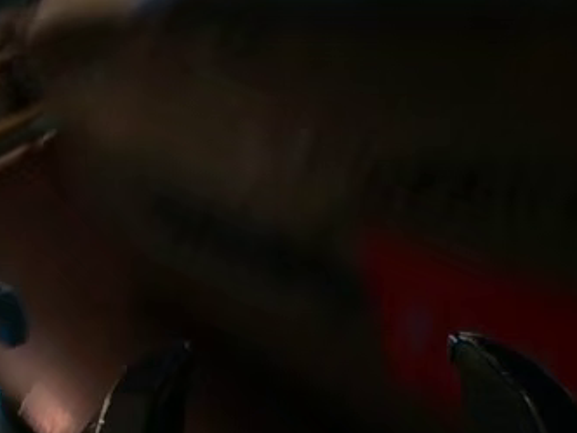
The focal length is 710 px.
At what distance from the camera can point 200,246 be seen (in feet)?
0.98

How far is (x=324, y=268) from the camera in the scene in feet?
0.77

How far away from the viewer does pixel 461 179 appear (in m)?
0.17

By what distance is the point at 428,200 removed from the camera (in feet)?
0.59

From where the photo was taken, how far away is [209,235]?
287 mm

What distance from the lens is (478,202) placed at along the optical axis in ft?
0.55

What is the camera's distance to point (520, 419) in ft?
0.28
